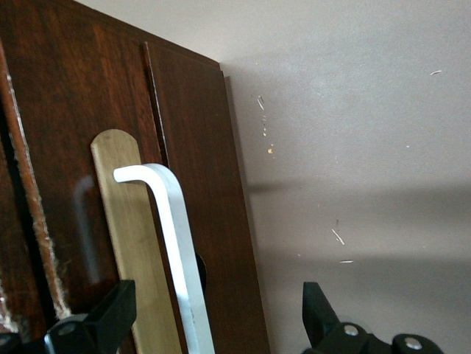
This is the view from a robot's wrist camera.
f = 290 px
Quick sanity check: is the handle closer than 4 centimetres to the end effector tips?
no
